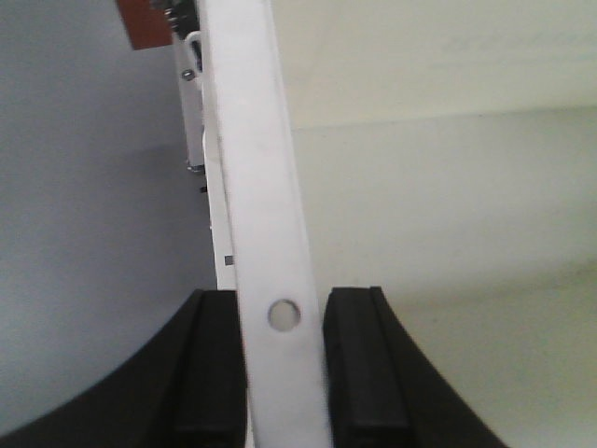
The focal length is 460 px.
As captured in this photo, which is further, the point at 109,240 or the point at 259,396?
the point at 109,240

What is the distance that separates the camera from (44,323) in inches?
45.45

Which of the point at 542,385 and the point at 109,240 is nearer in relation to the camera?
the point at 542,385

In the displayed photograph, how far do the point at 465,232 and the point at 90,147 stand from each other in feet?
3.285

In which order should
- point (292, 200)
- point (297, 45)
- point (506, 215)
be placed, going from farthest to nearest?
point (506, 215) → point (297, 45) → point (292, 200)

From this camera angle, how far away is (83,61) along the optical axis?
1159 mm

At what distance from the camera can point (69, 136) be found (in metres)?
1.123

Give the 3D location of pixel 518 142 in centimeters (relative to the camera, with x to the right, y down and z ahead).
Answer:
(18.5, -4.9, 37.3)

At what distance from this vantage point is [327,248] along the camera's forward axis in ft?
1.115

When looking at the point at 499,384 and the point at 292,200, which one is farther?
the point at 499,384

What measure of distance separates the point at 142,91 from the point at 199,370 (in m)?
1.183

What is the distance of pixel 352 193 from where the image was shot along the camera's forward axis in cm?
34.4

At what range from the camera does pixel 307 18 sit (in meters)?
0.234

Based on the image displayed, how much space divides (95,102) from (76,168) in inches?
6.73

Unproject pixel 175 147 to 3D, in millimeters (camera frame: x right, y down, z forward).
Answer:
(-284, -144, 1172)

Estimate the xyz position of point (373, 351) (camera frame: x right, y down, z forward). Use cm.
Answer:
(1.6, 2.8, 8.6)

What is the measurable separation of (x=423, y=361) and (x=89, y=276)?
1.083 meters

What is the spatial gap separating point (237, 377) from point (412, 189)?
0.920 ft

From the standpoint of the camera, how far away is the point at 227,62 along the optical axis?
0.375 ft

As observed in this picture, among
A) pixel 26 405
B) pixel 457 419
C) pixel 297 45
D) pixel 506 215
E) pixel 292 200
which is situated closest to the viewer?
pixel 457 419

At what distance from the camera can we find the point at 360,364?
0.271ft

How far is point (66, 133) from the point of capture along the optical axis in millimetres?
1124

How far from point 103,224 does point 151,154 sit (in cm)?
20.3
